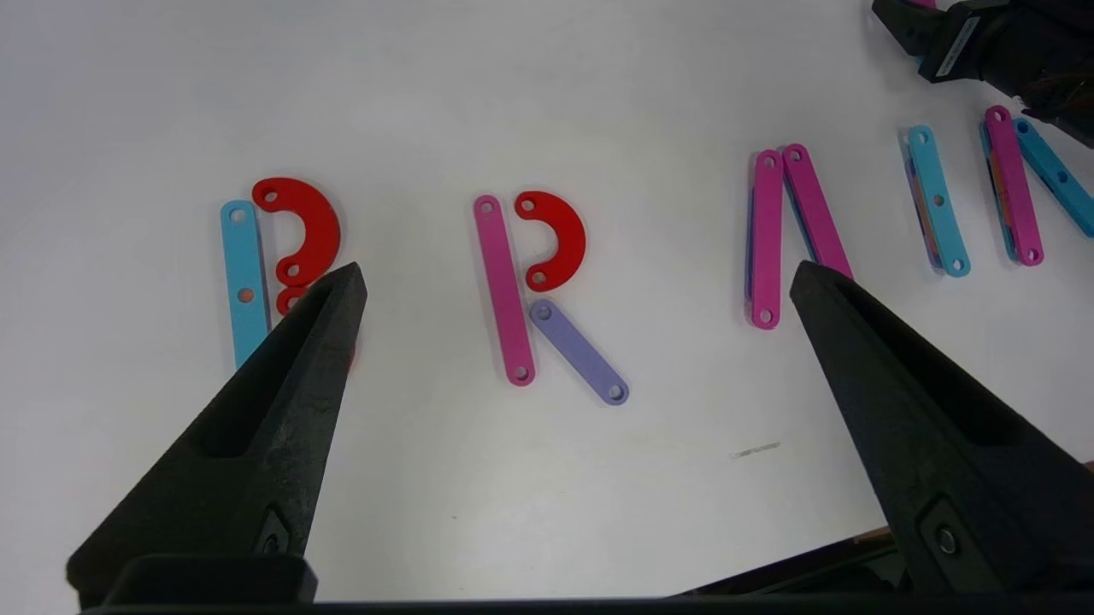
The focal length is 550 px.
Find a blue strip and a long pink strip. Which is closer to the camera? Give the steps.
Blue strip: at (237, 212), depth ≈ 34.5 cm
Long pink strip: at (769, 161), depth ≈ 40.0 cm
Comparison: 34.5 < 40.0
Closer to the camera: blue strip
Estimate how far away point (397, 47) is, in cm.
38.4
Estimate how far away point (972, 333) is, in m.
0.412
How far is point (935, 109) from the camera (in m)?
0.438
